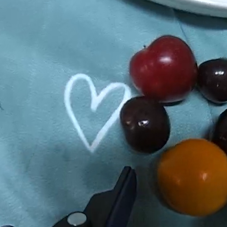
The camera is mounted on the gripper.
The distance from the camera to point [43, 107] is 6.1 inches.
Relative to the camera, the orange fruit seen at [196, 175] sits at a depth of 4.1 inches.
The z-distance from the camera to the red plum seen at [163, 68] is 5.1 inches.
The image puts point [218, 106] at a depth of 5.9 inches.
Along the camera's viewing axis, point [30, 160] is 5.6 inches out.
